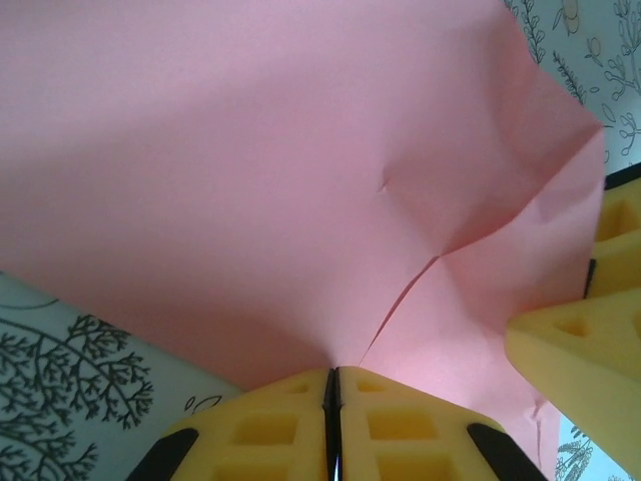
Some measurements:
Input: How far is the point at (226, 423) from where the picture was taken?
Output: 6 centimetres.
Input: If you measured from the camera, would the point at (35, 145) or the point at (528, 321) be closer?
Output: The point at (35, 145).
Input: What's the z-distance of the paper located at (300, 150) from the camera?
Output: 9 centimetres.
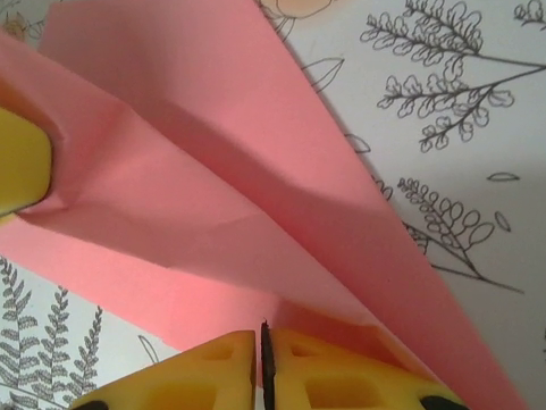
Input: How far is the point at (6, 28) from where the picture was taken?
Output: 19 centimetres.
Input: If you measured from the camera, would the paper located at (233, 169) or the point at (409, 266) be closer?
Output: The point at (409, 266).
Input: What's the z-distance of the point at (463, 100) from the camera?
Output: 9 centimetres.
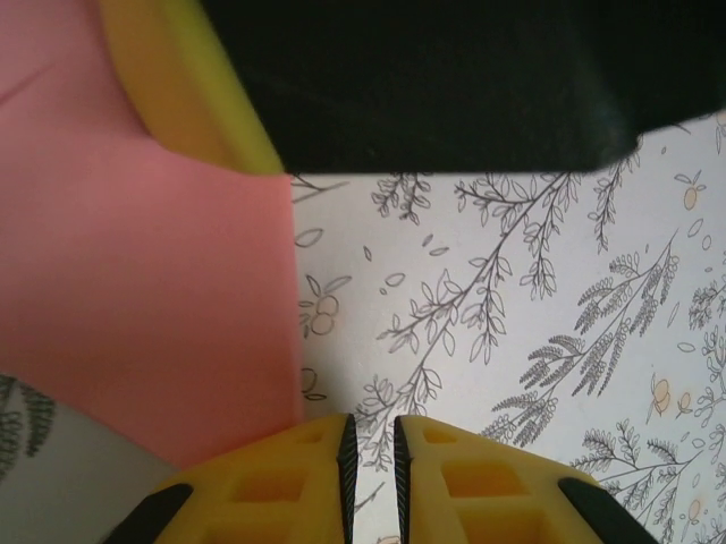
Input: How far is the point at (82, 227) from where the picture was taken?
Output: 7 centimetres.
Input: If you measured from the camera, would the point at (668, 408) or the paper located at (136, 295) be closer?
Output: The paper located at (136, 295).
Input: What's the z-distance of the point at (447, 203) from the camera?
Output: 11 centimetres.
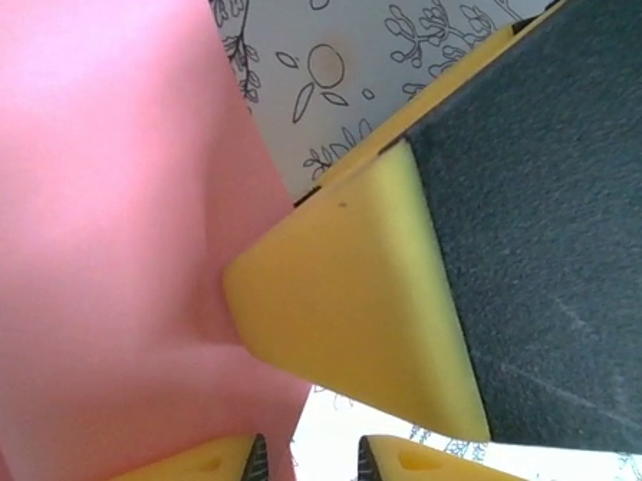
Input: How far is the point at (321, 5) from where the picture was taken?
Output: 11 centimetres.
Input: If you measured from the camera, would the paper located at (53, 195) or the point at (451, 267) be closer?
Output: The point at (451, 267).
Input: What's the z-distance of the point at (229, 181) from the camera?
Output: 10 centimetres.
